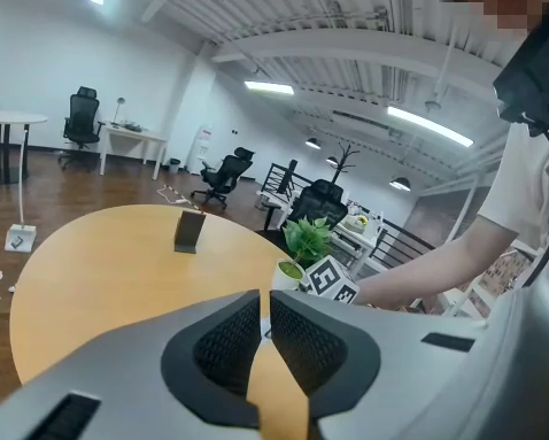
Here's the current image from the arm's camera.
Looking at this photo, is the stand at 190,230 or the point at 380,207 farther from where the picture was taken? Format: JSON
=> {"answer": "point at 380,207"}
Looking at this photo, is the point at 276,49 or the point at 244,177 farther from where the picture was taken? Format: JSON
=> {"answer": "point at 244,177"}
Looking at this photo, is the point at 134,262 or the point at 134,203 farther from where the picture was taken? Format: JSON
=> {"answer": "point at 134,203"}
